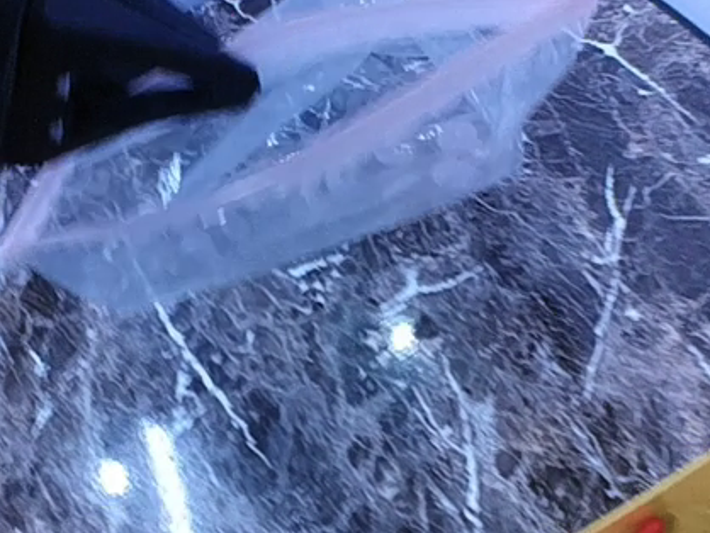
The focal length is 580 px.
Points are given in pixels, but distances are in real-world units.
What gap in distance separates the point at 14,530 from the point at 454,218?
384 millimetres

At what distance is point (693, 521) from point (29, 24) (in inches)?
13.32

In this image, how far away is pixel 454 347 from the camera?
0.341 m

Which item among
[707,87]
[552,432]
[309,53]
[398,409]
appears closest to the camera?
[309,53]

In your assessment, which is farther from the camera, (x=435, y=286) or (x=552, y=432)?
(x=435, y=286)

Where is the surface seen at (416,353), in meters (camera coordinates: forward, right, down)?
(0.344, 0.037, 0.052)

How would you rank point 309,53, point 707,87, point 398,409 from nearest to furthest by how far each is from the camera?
point 309,53 → point 398,409 → point 707,87

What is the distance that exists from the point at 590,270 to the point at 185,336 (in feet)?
0.889

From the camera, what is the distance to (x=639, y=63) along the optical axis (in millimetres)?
423

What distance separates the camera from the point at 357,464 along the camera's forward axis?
1.042 ft

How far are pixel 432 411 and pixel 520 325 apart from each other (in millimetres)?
74

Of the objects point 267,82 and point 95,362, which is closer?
point 267,82

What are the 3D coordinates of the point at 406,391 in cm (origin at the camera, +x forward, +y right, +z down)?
(33.4, 3.0, 7.3)

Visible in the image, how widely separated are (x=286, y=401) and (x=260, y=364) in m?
0.032

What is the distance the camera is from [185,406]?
0.361 m

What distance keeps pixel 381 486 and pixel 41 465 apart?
0.248 meters

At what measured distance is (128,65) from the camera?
142mm

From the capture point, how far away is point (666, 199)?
355 mm

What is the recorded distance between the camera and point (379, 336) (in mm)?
355

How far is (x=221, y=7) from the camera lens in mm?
608

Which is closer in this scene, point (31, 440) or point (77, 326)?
point (31, 440)

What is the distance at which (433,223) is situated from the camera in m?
0.388

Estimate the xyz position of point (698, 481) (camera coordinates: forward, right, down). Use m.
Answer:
(0.193, 0.138, 0.083)
